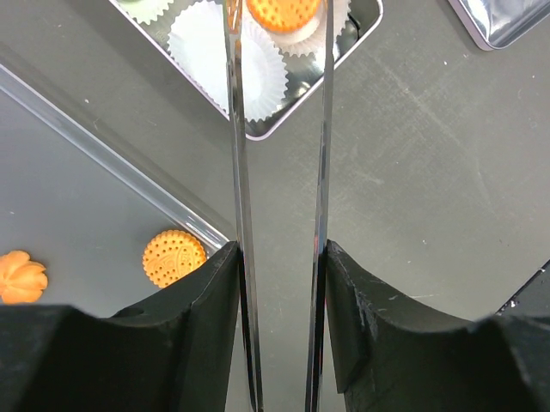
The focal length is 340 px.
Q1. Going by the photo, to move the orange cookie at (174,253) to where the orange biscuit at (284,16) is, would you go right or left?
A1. right

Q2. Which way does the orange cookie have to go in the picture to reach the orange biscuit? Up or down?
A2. up

